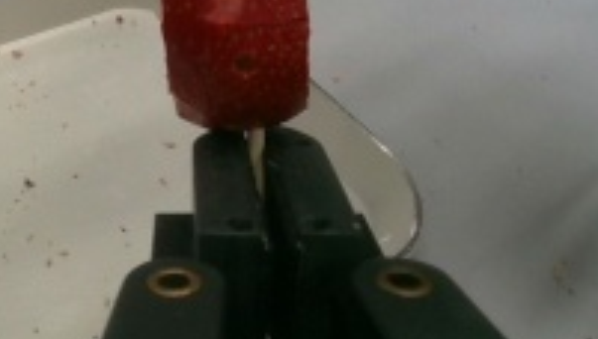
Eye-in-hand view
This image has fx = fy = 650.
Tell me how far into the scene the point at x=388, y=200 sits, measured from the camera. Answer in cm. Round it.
21 centimeters
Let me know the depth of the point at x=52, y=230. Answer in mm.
173 millimeters
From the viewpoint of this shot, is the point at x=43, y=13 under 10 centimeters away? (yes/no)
no
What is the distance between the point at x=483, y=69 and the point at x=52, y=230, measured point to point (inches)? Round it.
8 inches
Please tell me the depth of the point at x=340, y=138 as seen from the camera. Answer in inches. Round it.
9 inches
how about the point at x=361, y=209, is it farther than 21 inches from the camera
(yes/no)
no
